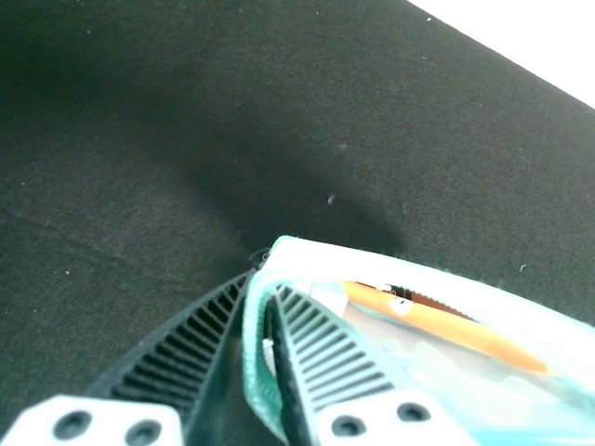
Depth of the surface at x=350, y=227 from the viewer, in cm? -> 26.6
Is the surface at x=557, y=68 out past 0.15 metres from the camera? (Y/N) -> Y
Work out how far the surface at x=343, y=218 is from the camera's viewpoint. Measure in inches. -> 10.4
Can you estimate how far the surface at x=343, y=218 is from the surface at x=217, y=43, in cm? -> 13.0
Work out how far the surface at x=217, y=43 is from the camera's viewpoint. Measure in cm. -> 25.0
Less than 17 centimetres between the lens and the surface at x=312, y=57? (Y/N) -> N
